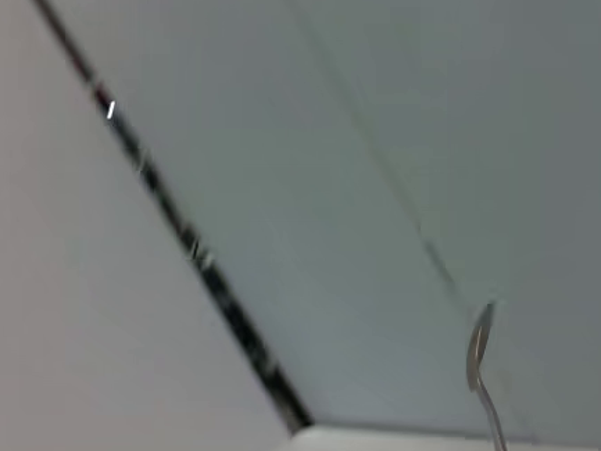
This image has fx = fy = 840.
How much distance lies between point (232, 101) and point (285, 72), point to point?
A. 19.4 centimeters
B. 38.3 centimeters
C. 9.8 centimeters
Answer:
C
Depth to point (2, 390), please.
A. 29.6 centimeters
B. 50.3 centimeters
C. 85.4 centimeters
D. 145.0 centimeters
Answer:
C
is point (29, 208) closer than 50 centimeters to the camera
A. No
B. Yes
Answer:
A
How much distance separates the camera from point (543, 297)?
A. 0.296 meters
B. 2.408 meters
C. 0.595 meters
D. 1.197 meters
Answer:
C
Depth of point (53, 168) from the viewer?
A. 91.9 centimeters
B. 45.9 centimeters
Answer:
A
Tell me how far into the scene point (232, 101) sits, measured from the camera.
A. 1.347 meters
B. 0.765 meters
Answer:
B
